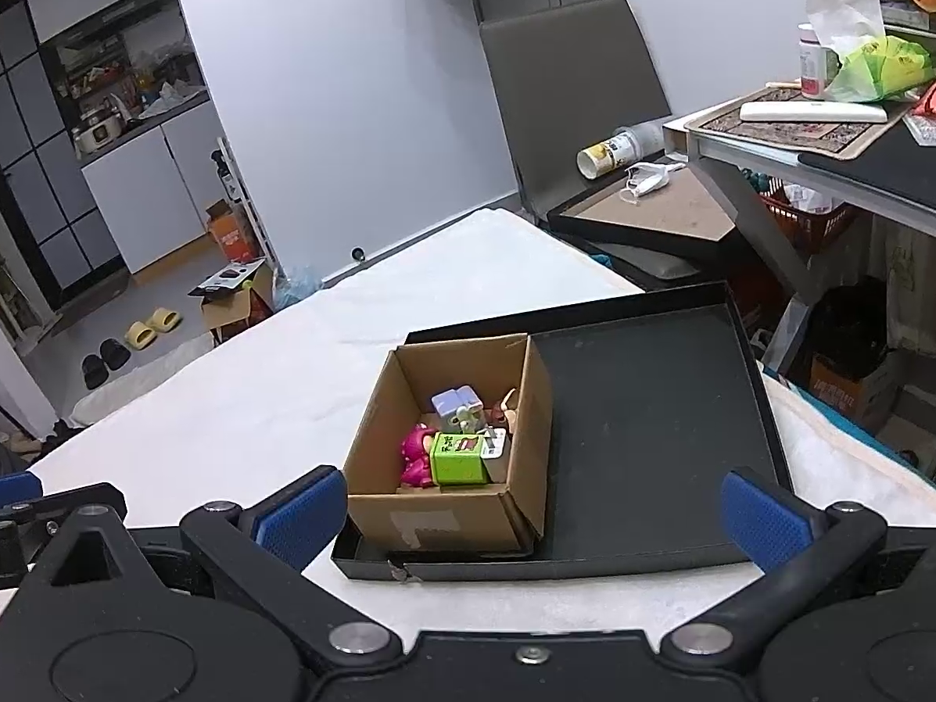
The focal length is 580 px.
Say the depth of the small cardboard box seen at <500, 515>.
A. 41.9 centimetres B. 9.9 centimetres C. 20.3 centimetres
A
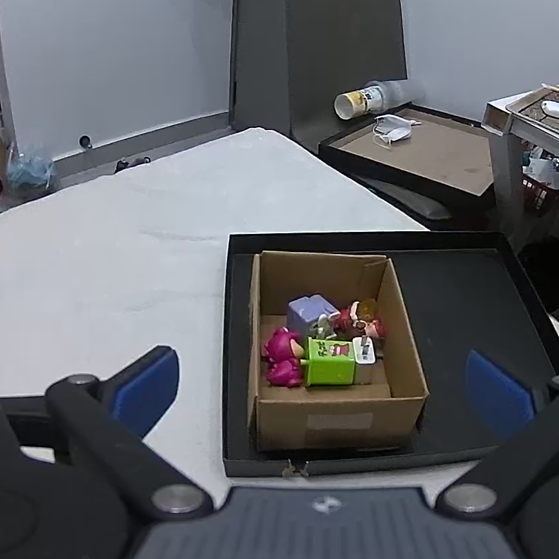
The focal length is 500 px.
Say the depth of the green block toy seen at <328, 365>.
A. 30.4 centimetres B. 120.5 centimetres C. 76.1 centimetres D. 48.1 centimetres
D
